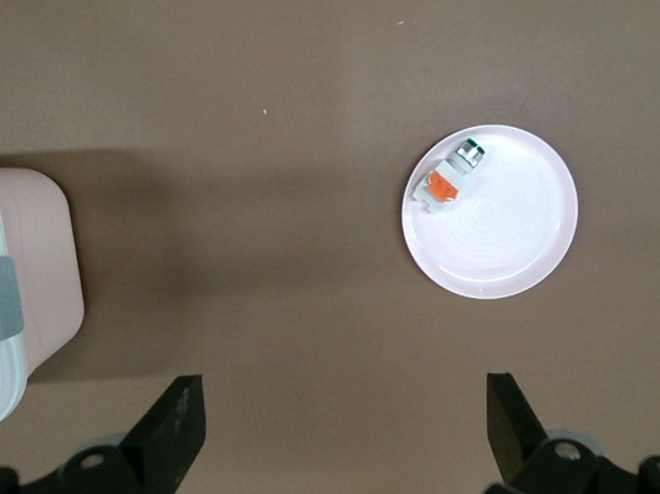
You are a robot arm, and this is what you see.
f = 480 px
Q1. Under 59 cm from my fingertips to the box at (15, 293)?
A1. yep

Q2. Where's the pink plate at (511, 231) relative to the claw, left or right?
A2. right

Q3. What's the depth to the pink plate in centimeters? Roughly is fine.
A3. approximately 52 cm

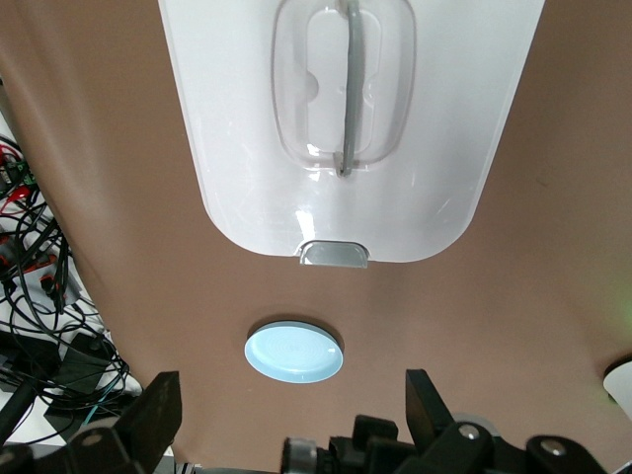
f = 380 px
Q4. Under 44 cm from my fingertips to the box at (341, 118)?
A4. yep

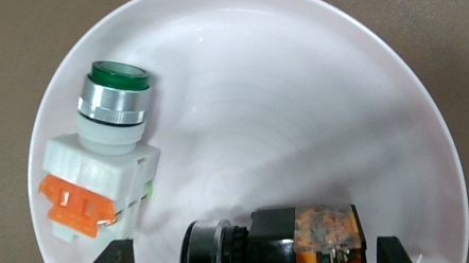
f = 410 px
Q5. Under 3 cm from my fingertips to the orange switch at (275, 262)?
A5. yep

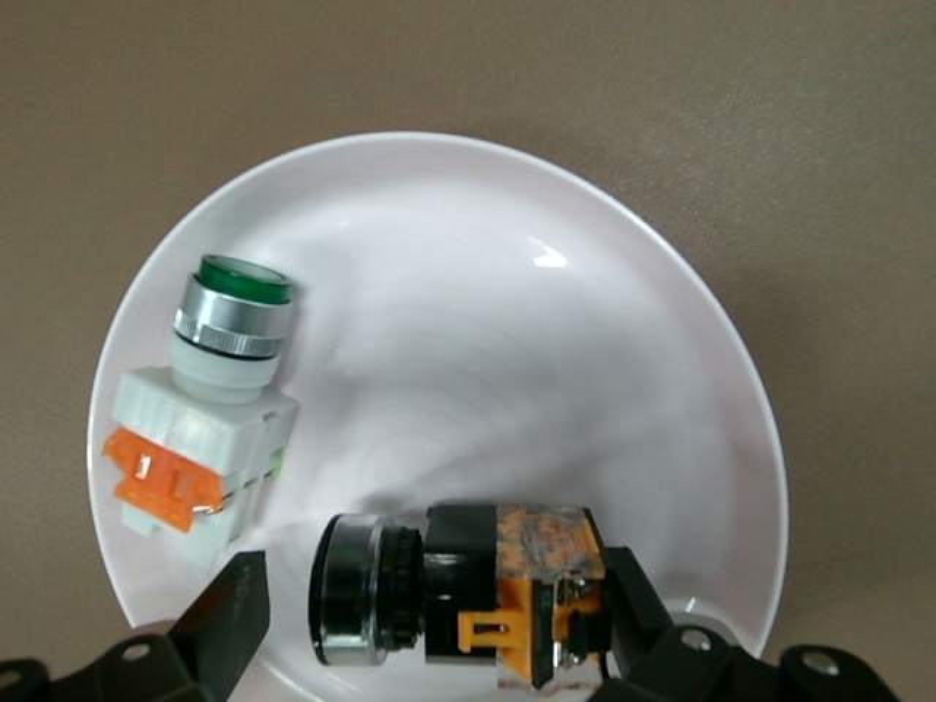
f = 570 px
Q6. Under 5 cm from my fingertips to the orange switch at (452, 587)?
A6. yep

